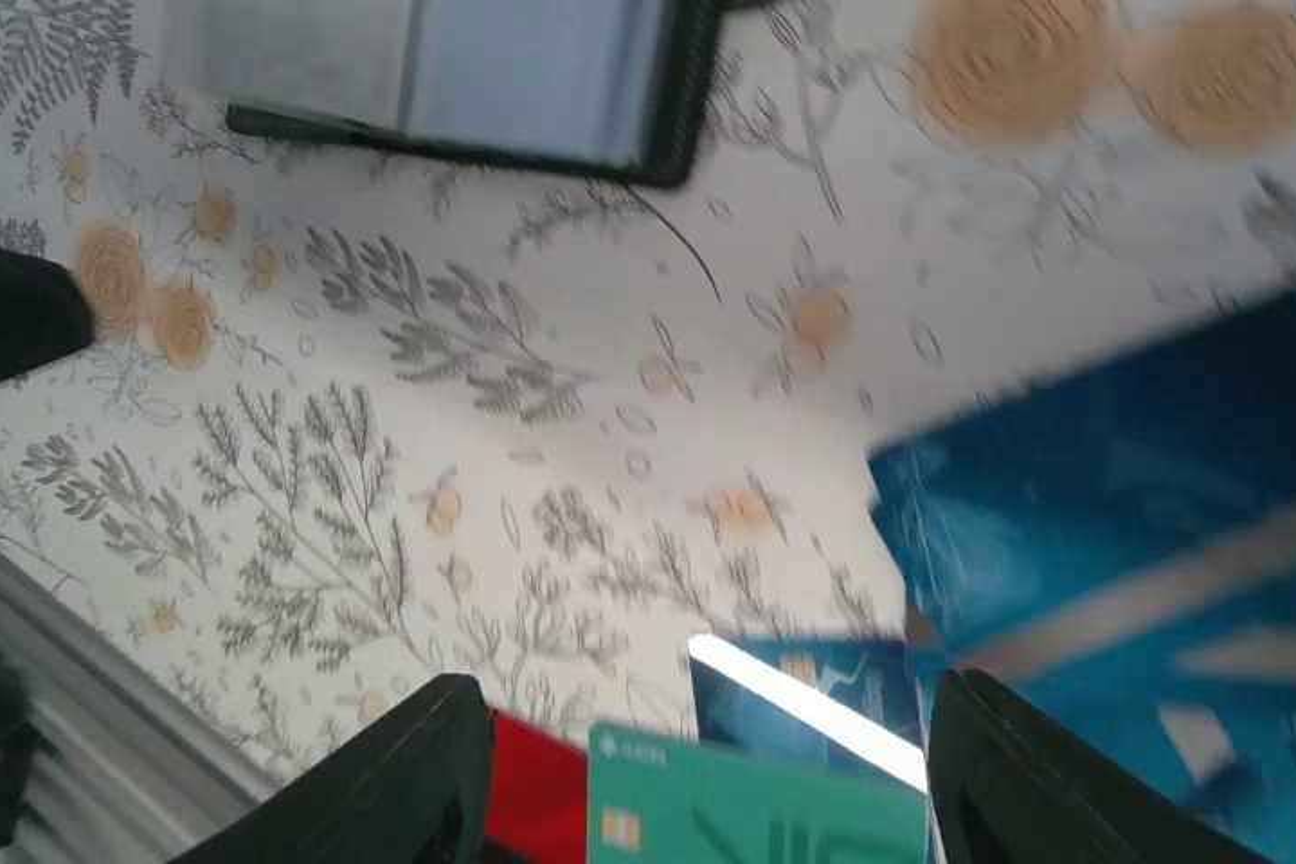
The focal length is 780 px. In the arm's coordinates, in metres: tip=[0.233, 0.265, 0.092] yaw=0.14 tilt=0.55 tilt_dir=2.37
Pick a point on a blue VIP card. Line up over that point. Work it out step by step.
Blue VIP card: pixel (850, 666)
Going straight down, the gripper lands at: (858, 582)
Error right in the image ~ -0.002 m
Error up in the image ~ -0.019 m
Image right, in the arm's axes = (cos(yaw), sin(yaw)) = (cos(0.14), sin(0.14)) = (0.990, 0.140)
Image up, in the arm's axes = (-sin(yaw), cos(yaw)) = (-0.140, 0.990)
Move = error right * image right + error up * image up = -0.002 * (0.990, 0.140) + (-0.019) * (-0.140, 0.990) = (0.001, -0.019) m
Target = tip + move = (0.233, 0.265) + (0.001, -0.019) = (0.234, 0.246) m
Length of the move = sqrt(0.001**2 + (-0.019)**2) = 0.019 m
Lined up before the move (within 0.02 m)? 0.019 < 0.02, so yes
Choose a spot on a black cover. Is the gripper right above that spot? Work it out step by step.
Black cover: pixel (659, 171)
Going straight down, the gripper lands at: (858, 582)
Error right in the image ~ -0.045 m
Error up in the image ~ 0.096 m
Image right, in the arm's axes = (cos(yaw), sin(yaw)) = (cos(0.14), sin(0.14)) = (0.990, 0.140)
Image up, in the arm's axes = (-sin(yaw), cos(yaw)) = (-0.140, 0.990)
Move = error right * image right + error up * image up = -0.045 * (0.990, 0.140) + 0.096 * (-0.140, 0.990) = (-0.058, 0.089) m
Target = tip + move = (0.233, 0.265) + (-0.058, 0.089) = (0.175, 0.354) m
Length of the move = sqrt((-0.058)**2 + 0.089**2) = 0.106 m
Lined up (within 0.02 m)? 0.106 >= 0.02, so no
